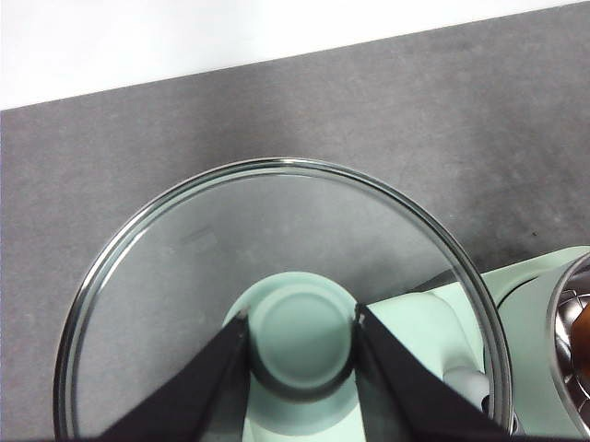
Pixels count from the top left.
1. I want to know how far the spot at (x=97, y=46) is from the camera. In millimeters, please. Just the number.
407
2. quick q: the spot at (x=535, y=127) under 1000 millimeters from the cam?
Yes
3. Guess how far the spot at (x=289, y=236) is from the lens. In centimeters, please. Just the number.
40.8
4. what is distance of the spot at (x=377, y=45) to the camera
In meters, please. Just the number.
0.520
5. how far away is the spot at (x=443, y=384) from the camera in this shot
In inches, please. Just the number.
3.2
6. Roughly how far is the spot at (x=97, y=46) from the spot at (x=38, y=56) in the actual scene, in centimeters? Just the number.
5.4
